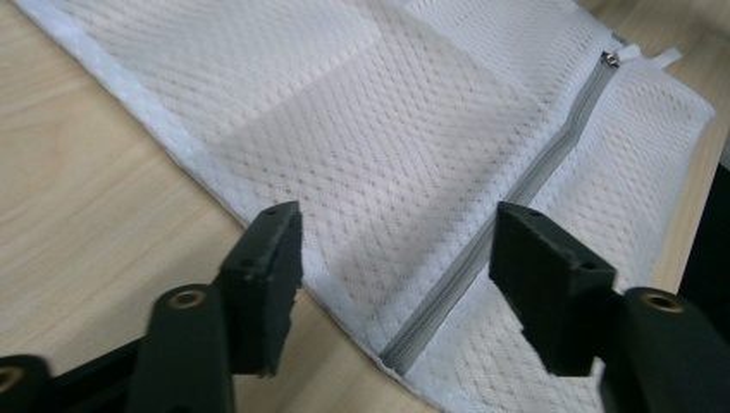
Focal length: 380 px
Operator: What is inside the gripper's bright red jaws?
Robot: The gripper's jaws are black, not red, and they don't appear to be holding anything.
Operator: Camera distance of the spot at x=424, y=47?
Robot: 8.4 inches
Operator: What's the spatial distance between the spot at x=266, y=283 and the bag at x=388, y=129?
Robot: 5.2 inches
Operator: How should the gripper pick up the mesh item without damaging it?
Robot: Pinch a fold of the fabric gently and lift slowly so the mesh doesn't snag or tear.
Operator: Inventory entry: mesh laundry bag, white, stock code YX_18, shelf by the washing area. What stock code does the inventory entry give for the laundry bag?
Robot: The stock code given is YX_18.
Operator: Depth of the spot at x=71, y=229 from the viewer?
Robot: 5.2 inches
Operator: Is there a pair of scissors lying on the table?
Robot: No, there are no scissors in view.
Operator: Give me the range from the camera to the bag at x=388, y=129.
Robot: 7.3 inches
